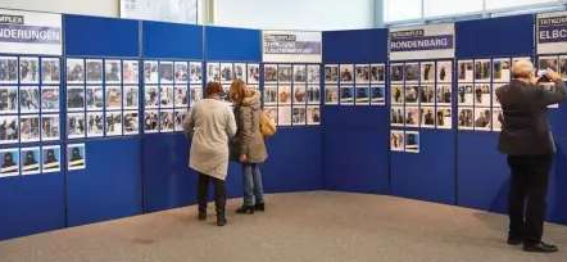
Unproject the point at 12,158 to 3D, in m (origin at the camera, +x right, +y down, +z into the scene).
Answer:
(-2.45, 0.25, 5.31)

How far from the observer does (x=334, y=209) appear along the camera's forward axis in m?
6.70

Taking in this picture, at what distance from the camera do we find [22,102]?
536cm

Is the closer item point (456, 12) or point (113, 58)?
point (113, 58)

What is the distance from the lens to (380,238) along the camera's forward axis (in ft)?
17.9

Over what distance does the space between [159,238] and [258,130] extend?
1679 millimetres

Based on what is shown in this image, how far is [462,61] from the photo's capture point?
6.74m

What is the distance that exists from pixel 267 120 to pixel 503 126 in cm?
253

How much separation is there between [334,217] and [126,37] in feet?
9.32

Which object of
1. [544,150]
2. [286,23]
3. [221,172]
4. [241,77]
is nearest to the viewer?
[544,150]

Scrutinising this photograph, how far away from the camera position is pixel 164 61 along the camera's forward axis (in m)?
6.51

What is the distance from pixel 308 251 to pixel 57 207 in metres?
2.48

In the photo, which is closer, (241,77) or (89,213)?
(89,213)

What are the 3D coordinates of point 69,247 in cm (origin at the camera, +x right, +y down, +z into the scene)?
(-182, 99, 508)

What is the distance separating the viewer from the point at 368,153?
764cm

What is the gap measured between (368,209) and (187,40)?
2743 mm

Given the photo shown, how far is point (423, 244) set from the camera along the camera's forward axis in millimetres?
5266

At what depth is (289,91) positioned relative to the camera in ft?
25.1

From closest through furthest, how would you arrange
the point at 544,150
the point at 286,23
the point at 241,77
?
1. the point at 544,150
2. the point at 241,77
3. the point at 286,23

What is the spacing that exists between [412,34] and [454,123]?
3.78ft

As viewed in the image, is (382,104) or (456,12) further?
(456,12)

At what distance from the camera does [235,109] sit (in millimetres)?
6433

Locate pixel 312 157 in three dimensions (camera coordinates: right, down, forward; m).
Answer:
(0.37, 0.34, 7.89)
